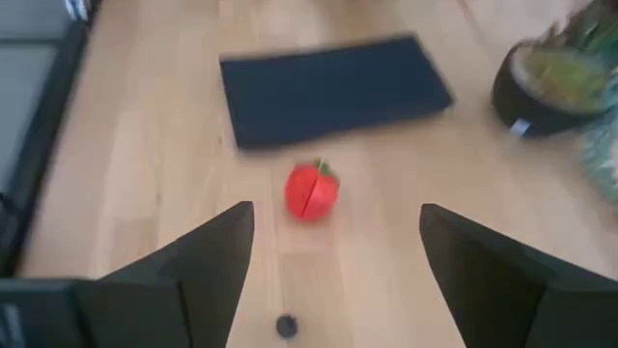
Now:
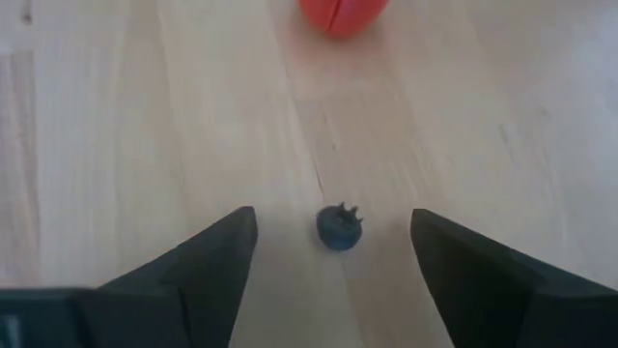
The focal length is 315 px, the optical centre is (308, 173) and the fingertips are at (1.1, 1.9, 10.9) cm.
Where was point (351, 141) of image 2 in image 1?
[304, 280]
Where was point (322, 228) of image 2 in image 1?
[279, 328]
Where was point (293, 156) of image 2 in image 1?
[272, 286]
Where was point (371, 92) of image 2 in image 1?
[319, 255]
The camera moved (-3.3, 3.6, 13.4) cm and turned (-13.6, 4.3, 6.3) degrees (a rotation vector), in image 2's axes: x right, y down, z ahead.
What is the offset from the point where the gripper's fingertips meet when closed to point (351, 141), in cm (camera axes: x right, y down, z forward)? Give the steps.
Same point in image 1: (304, 280)
Lens distortion: small
Corrected for the turn = (304, 280) rotated by (13.6, -4.3, -6.3) degrees = (288, 203)
Parallax in x = 288 - 351 = -63 px
Pixels from centre = 288 - 308 = -20 px
Depth = (focal length * move right - pixels from centre * move ahead) / parallax = (315 * (-3.3) - (-20) * 13.4) / (-63) = (-1039.5 - (-268)) / (-63) = -771.5 / (-63) = 12.2 cm
Right of the camera = (x - centre x) * depth / focal length = (351 - 308) * 12.2 / 315 = 1.7 cm
Down from the camera = (y - centre y) * depth / focal length = (141 - 173) * 12.2 / 315 = -1.2 cm
Offset = (right, down, depth) - fingertips = (1.7, -1.2, 12.2) - (1.1, 1.9, 10.9) = (0.6, -3.1, 1.3) cm
If I closed now, would that point be between the fingertips? no
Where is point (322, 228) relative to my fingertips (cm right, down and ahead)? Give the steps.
Same point in image 1: (279, 328)
Lens distortion: small
Corrected for the turn = (279, 328) rotated by (13.6, -4.3, -6.3) degrees = (270, 248)
Parallax in x = 270 - 322 = -52 px
Pixels from centre = 270 - 308 = -38 px
Depth = (focal length * move right - pixels from centre * move ahead) / parallax = (315 * (-3.3) - (-38) * 13.4) / (-52) = (-1039.5 - (-509.2)) / (-52) = -530.3 / (-52) = 10.2 cm
Right of the camera = (x - centre x) * depth / focal length = (322 - 308) * 10.2 / 315 = 0.5 cm
Down from the camera = (y - centre y) * depth / focal length = (228 - 173) * 10.2 / 315 = 1.8 cm
Offset = (right, down, depth) - fingertips = (0.5, 1.8, 10.2) - (1.1, 1.9, 10.9) = (-0.6, -0.1, -0.7) cm
If I closed now, would that point be between the fingertips? yes
